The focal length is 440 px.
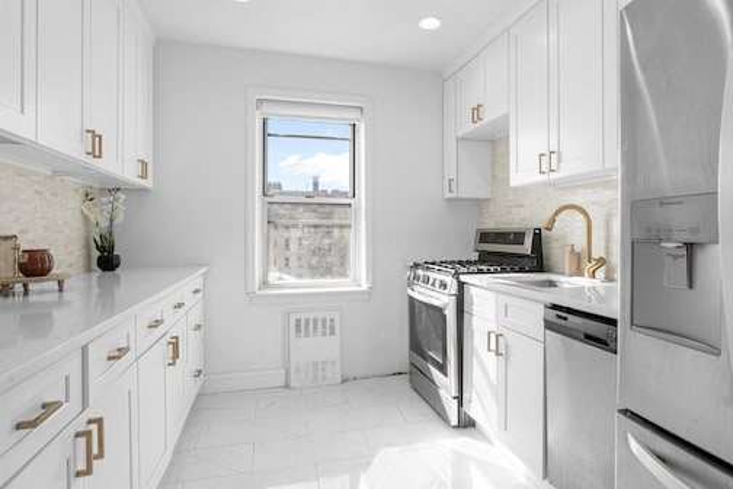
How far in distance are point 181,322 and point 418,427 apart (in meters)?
1.55

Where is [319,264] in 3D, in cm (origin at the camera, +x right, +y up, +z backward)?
(-40, -16, -379)

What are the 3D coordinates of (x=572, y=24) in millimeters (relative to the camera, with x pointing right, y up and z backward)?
(1061, 1136, -2157)

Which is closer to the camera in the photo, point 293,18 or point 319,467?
point 319,467

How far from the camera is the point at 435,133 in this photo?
377 cm

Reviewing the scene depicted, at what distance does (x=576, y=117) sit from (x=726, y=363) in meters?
1.58

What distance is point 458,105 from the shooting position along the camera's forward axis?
137 inches

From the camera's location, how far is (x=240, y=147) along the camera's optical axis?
3.45m

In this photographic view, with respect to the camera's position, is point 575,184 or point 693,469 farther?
point 575,184

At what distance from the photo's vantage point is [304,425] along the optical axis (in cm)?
285

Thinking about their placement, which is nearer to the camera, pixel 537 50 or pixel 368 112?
pixel 537 50

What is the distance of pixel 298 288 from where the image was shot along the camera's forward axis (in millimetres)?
3666

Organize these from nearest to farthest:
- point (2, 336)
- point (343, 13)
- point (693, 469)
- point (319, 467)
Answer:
point (693, 469)
point (2, 336)
point (319, 467)
point (343, 13)

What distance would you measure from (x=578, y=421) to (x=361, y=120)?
277cm

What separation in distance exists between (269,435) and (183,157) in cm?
206

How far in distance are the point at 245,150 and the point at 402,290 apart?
170 centimetres

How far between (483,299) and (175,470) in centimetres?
185

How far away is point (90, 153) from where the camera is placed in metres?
2.06

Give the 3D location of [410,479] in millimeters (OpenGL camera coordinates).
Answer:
(224, -1156, -2201)

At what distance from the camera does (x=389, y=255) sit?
3729 mm

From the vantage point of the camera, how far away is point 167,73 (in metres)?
3.31

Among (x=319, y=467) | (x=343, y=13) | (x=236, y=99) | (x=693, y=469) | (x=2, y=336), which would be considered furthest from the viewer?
(x=236, y=99)

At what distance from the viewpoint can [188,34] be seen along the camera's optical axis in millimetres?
3164
